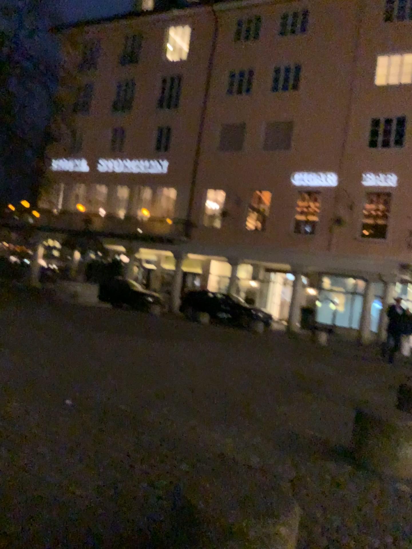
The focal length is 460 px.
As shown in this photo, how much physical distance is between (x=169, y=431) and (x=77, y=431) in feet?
2.21

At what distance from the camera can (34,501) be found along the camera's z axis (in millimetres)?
2176

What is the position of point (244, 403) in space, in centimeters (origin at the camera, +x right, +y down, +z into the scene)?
(39, 133, 454)

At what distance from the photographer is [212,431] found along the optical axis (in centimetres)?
353

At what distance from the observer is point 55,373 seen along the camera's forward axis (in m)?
4.51

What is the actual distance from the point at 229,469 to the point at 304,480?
4.00ft

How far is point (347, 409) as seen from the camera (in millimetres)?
4918

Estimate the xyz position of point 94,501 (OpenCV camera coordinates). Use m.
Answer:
(-0.54, 1.14, 2.25)

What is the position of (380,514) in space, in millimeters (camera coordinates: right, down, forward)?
(982, 1386, 2584)

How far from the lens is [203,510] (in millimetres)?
1616

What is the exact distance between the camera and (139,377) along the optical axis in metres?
4.89

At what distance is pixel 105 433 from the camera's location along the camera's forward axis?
3.14 meters

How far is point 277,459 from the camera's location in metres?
3.18

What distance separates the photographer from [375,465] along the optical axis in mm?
3316
